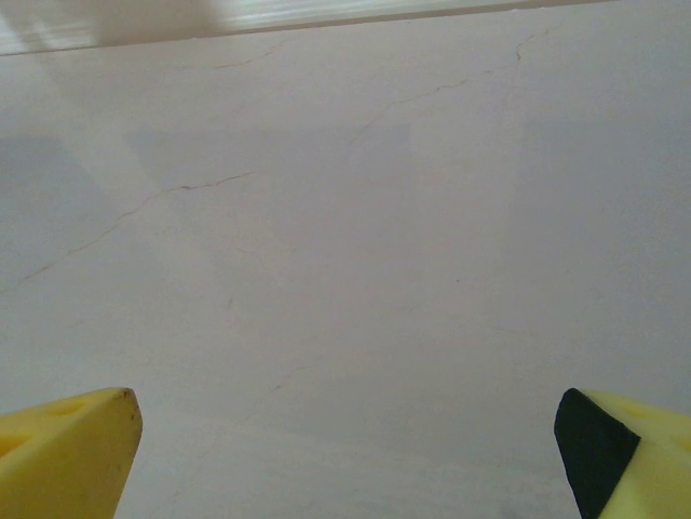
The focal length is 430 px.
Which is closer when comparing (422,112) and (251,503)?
(251,503)

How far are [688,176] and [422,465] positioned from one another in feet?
0.63

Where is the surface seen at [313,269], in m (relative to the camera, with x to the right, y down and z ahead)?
(-0.015, 0.005, 0.217)

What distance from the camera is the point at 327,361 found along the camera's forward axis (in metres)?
0.18

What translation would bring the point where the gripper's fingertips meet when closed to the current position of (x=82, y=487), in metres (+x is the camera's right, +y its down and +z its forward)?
(-0.049, 0.008, -0.018)

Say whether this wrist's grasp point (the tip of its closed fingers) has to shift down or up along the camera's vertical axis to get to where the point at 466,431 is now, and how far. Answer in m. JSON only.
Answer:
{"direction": "down", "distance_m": 0.029}

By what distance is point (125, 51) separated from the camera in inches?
18.29

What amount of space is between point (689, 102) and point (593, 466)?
0.26 m

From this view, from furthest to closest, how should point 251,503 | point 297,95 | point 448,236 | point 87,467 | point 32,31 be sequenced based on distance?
point 32,31, point 297,95, point 448,236, point 251,503, point 87,467

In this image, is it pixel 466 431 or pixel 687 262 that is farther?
pixel 687 262

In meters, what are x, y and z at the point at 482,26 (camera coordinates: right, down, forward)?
(0.114, -0.191, 0.345)

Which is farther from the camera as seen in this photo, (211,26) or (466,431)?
(211,26)

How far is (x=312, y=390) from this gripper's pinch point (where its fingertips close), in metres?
0.09

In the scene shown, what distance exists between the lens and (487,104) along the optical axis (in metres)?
0.28

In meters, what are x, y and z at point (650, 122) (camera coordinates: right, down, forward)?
(0.174, -0.078, 0.238)

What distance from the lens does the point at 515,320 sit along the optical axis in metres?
0.18

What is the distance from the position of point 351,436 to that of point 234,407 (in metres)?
0.05

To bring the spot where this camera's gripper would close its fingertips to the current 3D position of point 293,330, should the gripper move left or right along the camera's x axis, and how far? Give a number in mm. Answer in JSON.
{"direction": "left", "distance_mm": 25}

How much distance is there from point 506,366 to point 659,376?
0.173 ft

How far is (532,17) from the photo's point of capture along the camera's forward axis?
338 mm

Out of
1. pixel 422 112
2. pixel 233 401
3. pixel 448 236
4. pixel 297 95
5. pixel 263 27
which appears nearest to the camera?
pixel 233 401

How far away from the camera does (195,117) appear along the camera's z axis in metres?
0.34

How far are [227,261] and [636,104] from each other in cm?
25.6

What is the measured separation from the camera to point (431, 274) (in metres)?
0.20

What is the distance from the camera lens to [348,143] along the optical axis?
0.917 feet

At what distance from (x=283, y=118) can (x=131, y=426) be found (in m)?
0.26

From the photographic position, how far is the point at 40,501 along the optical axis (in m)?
0.07
